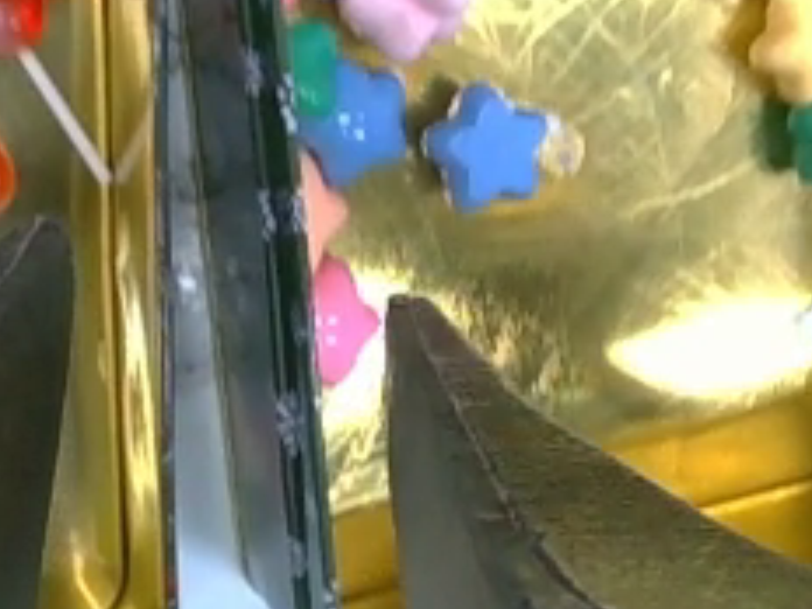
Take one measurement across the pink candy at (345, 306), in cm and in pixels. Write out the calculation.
Physical size ≈ 2.0 cm
Opposite edges: (343, 263), (349, 368)
Apparent size = √((349 - 343)² + (368 - 263)²) = 105 px
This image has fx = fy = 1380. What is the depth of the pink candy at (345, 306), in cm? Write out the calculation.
Depth = focal length · physical size / apparent size = 1380 · 2.0 / 105 = 26.3 cm
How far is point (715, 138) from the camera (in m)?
0.286
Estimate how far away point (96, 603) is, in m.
0.262
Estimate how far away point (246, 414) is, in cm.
25.2
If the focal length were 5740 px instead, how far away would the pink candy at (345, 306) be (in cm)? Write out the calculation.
Depth = focal length · physical size / apparent size = 5740 · 2.0 / 105 = 109.3 cm
